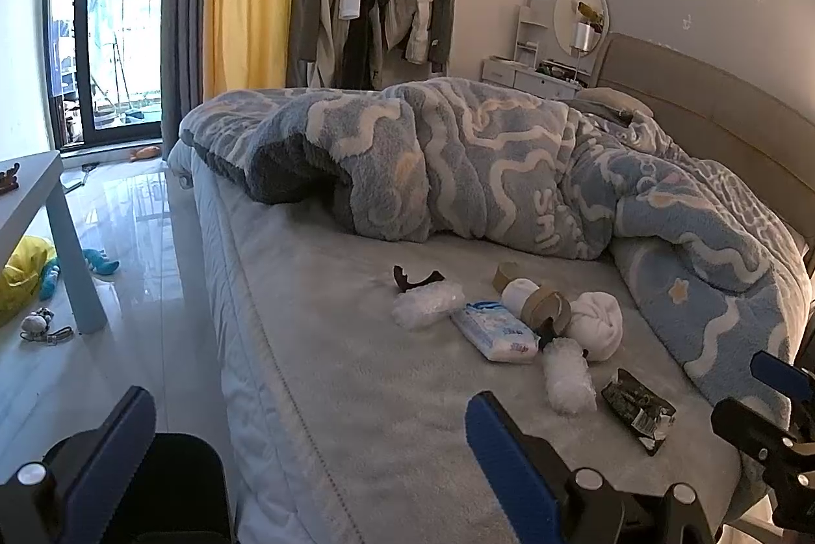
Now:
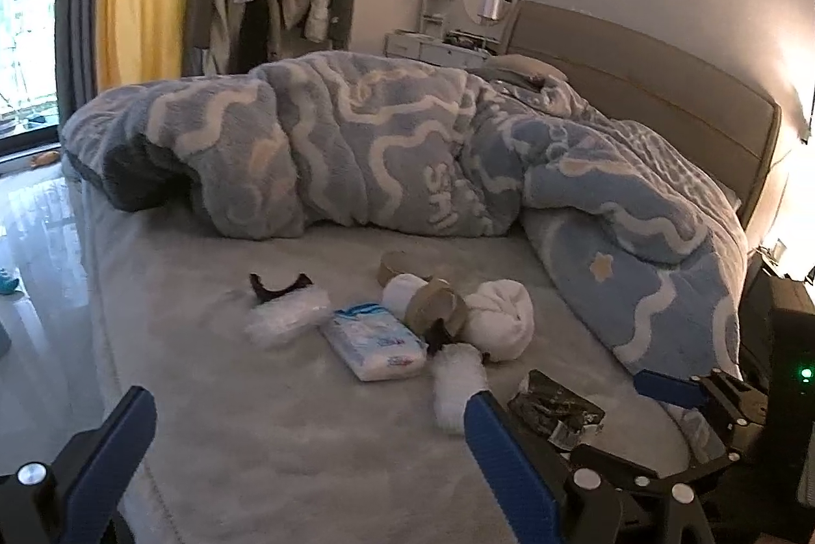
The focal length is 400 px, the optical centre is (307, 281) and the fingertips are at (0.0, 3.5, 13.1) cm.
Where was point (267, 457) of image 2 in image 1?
[415, 414]
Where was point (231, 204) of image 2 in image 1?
[374, 206]
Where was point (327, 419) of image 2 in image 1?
[462, 389]
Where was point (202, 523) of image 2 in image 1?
[356, 466]
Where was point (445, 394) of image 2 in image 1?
[555, 377]
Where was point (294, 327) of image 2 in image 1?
[436, 312]
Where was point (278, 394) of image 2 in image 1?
[422, 366]
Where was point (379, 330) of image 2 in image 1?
[502, 322]
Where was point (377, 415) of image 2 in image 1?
[501, 389]
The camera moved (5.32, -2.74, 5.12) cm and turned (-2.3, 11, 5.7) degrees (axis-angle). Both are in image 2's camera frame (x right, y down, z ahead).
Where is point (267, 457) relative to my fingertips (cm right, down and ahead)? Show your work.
Same point in image 1: (415, 414)
Lens distortion: too large to triangulate
Depth ~ 21.2 cm
Right of the camera ~ -2.3 cm
Down from the camera ~ 10.0 cm
From the fingertips = (right, down, depth) - fingertips = (-2.3, 10.0, 21.2) - (0.0, 3.5, 13.1) = (-2.3, 6.5, 8.1) cm
Would the fingertips close on that exact spot? no
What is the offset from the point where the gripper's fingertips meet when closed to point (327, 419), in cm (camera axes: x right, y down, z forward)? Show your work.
Same point in image 1: (462, 389)
Lens distortion: small
Corrected for the turn = (462, 389) rotated by (2.3, -11, -5.7) degrees = (386, 355)
Parallax in y = 355 - 419 = -64 px
Pixels from centre = 355 - 281 = 74 px
Depth = (focal length * move down - pixels from centre * move ahead) / parallax = (400 * (-2.74) - 74 * 5.12) / (-64) = (-1096 - 378.88) / (-64) = -1474.88 / (-64) = 23.0 cm
Right of the camera ~ 1.2 cm
Down from the camera ~ 8.3 cm
From the fingertips = (right, down, depth) - fingertips = (1.2, 8.3, 23.0) - (0.0, 3.5, 13.1) = (1.2, 4.8, 9.9) cm
Would the fingertips close on that exact spot? no
